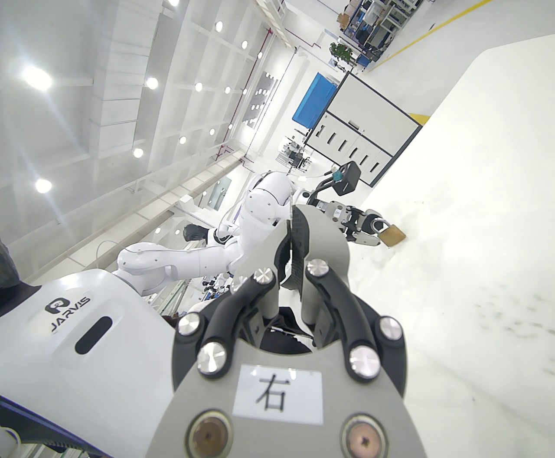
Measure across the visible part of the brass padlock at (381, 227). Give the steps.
Real size ~ 6.5 cm
Endpoints: (373, 219), (398, 242)
Apparent size = sqrt((398 - 373)**2 + (242 - 219)**2) = 34 px
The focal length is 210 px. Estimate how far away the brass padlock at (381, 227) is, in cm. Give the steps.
Depth = focal length * real size / apparent size = 210 * 6.5 / 34 = 40.1 cm
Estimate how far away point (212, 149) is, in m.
6.163
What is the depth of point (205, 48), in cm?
398.4
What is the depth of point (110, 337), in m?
0.339
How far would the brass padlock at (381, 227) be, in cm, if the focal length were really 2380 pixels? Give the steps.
Depth = focal length * real size / apparent size = 2380 * 6.5 / 34 = 455.0 cm
